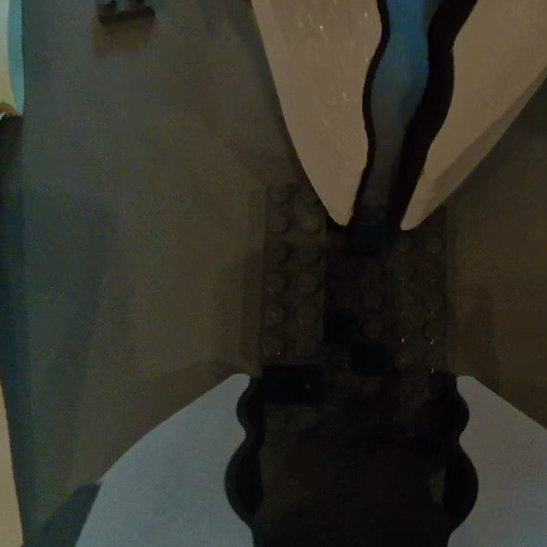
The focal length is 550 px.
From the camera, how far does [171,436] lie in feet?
0.336

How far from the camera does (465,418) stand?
0.337 ft

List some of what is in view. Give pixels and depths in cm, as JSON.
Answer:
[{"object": "small loose brick", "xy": [125, 6], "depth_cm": 19.5}, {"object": "studded grey plate", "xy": [352, 291], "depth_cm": 14.9}]

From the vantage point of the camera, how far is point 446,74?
0.126m

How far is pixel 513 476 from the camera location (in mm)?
83

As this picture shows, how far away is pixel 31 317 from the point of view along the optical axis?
0.164 m

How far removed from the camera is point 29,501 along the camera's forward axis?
0.470ft
